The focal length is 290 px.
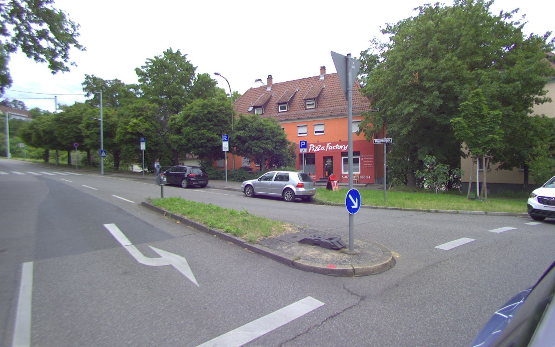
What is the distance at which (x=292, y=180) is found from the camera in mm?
13647

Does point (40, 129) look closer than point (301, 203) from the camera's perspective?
No

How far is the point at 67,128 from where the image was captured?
31527 millimetres

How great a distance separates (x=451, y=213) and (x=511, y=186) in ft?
74.3

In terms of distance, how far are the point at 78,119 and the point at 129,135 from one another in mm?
10751

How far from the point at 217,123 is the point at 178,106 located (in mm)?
7597

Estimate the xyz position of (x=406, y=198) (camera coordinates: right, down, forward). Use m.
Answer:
(6.43, 1.32, 13.93)

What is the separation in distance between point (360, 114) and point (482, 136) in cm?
1227

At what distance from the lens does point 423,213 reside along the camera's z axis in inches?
401

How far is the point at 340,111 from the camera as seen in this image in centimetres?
2669

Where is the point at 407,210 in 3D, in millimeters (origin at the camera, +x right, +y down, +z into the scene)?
(5109, 1479, 10944)

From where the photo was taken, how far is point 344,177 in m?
26.7

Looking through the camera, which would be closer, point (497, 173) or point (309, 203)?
point (309, 203)

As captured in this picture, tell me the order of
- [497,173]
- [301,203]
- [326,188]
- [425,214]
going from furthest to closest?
1. [497,173]
2. [326,188]
3. [301,203]
4. [425,214]

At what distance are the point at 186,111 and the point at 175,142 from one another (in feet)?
9.31

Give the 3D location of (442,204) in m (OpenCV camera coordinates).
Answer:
(6.96, 1.37, 11.82)

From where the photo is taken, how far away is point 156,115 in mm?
28542

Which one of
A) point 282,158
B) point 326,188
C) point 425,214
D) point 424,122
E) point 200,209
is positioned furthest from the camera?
point 282,158

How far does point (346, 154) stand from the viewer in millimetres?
30829

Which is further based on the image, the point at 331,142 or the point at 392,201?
the point at 331,142

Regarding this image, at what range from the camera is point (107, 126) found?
91.8 feet

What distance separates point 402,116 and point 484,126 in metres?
8.03

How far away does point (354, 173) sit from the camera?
26.3 m
